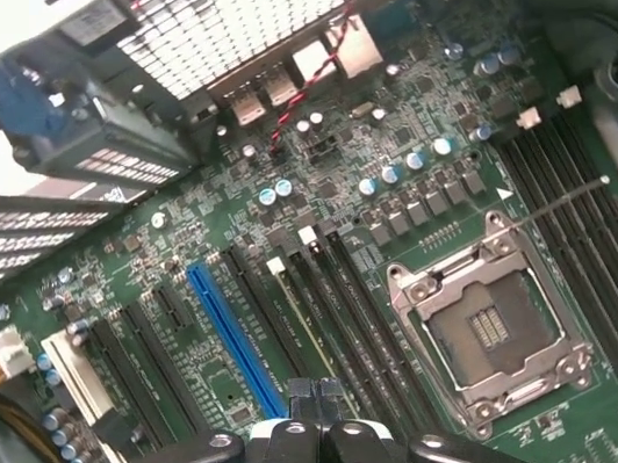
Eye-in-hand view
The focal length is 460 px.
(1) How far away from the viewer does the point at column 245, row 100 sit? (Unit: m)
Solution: I'd say 0.217 metres.
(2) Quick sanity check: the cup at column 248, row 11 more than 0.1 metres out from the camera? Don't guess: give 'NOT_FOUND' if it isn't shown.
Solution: NOT_FOUND
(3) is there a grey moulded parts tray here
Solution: No.
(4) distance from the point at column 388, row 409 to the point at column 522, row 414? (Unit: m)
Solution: The distance is about 0.070 metres.
